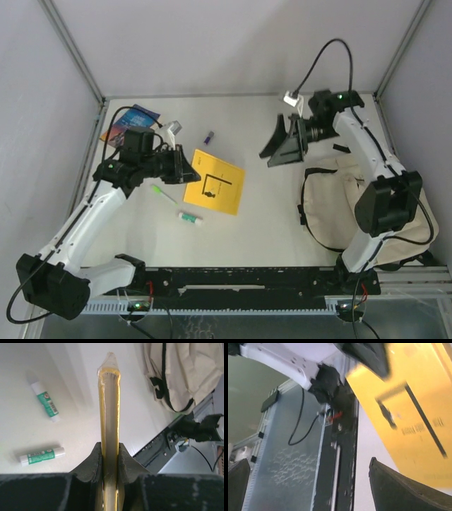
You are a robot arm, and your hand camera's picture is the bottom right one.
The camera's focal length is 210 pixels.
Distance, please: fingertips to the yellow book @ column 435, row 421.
7.5 inches
